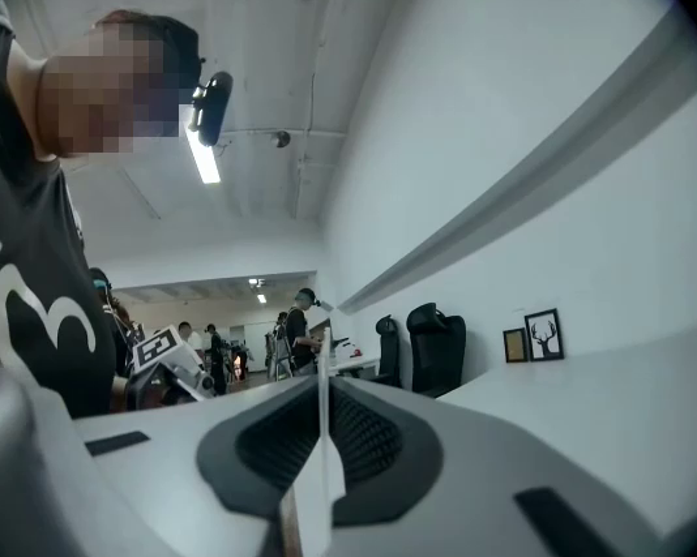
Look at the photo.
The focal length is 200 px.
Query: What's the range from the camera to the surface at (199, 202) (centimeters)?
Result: From where the picture was taken, the surface at (199, 202) is about 236.6 centimeters away.
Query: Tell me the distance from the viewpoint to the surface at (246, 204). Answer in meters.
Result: The surface at (246, 204) is at a depth of 2.581 meters.
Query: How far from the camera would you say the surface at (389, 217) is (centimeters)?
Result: The surface at (389, 217) is at a depth of 137.3 centimeters.
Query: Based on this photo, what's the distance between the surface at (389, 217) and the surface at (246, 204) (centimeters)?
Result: The segment joining the surface at (389, 217) and the surface at (246, 204) has a length of 225.4 centimeters.
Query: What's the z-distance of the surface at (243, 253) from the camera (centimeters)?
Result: The surface at (243, 253) has a depth from the camera of 263.6 centimeters.
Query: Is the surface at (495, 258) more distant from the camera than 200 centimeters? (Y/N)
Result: N
